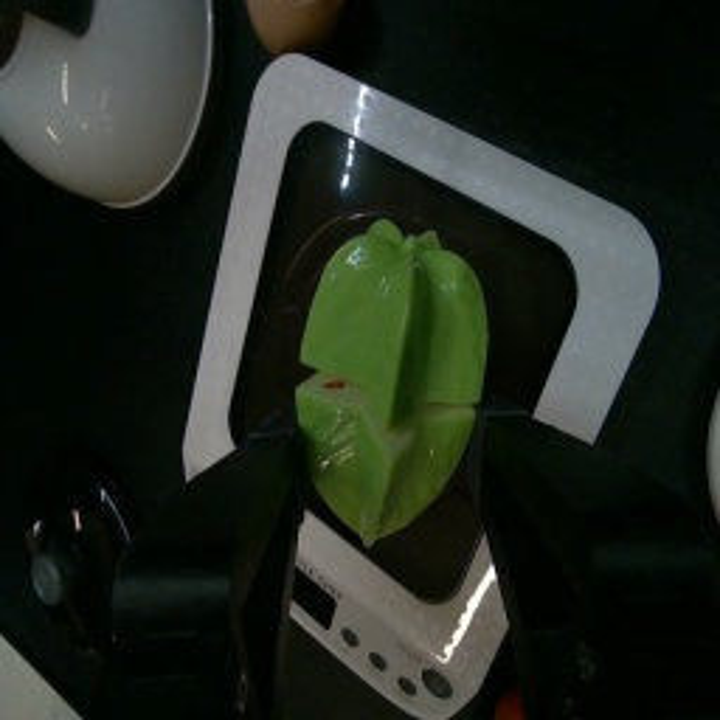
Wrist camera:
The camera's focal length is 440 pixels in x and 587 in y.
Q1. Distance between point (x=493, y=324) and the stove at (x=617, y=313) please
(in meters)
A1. Roughly 0.038 m

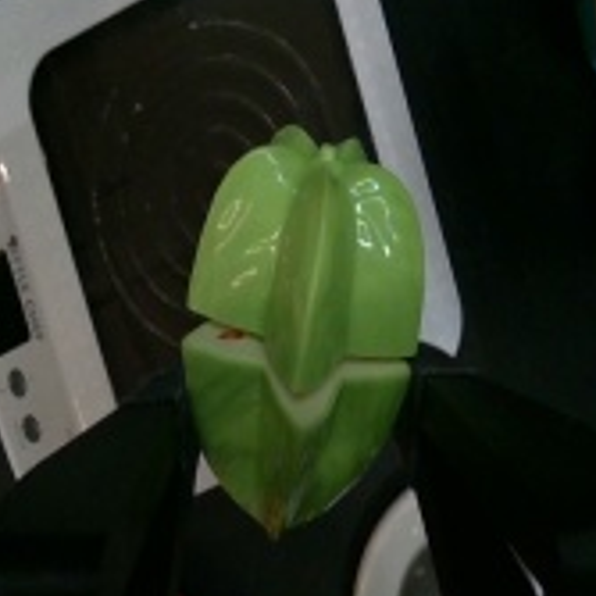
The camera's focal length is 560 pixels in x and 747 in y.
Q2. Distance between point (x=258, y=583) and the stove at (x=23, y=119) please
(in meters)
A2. Roughly 0.163 m

